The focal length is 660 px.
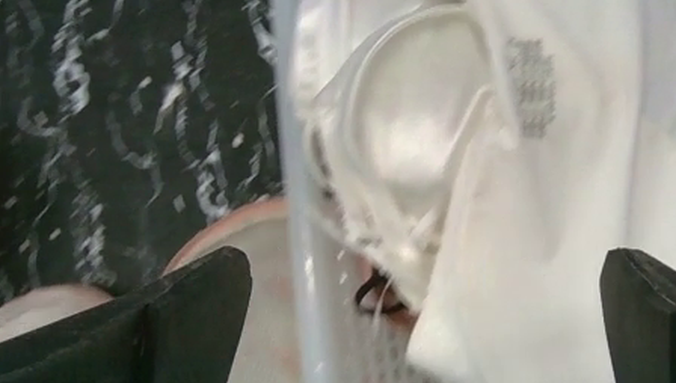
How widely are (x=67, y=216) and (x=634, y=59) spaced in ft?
1.351

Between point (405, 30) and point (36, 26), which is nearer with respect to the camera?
point (405, 30)

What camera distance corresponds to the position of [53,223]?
511 millimetres

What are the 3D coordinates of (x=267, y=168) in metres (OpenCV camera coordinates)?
(-0.044, -0.016, 0.449)

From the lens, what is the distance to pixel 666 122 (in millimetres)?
241

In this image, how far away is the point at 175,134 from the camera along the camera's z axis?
0.482m

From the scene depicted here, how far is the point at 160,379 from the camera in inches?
4.24

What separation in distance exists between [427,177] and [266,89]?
0.680 feet

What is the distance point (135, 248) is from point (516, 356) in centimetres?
31.1

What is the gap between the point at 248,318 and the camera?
0.438m

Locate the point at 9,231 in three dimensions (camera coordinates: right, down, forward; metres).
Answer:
(-0.234, 0.029, 0.525)

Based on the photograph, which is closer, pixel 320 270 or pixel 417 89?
pixel 417 89

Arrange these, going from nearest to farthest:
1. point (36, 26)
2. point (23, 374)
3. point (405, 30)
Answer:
point (23, 374)
point (405, 30)
point (36, 26)

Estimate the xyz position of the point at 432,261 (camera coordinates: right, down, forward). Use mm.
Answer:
(42, 31, 285)

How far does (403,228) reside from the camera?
0.942ft

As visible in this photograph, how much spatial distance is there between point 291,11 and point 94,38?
246 millimetres

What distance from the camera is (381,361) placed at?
336mm

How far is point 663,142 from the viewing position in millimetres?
240

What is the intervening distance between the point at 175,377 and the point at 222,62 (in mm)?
385

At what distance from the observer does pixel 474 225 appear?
264mm

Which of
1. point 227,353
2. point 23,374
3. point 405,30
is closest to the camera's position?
point 23,374

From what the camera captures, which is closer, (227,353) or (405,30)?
(227,353)

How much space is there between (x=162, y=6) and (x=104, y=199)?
0.475 ft
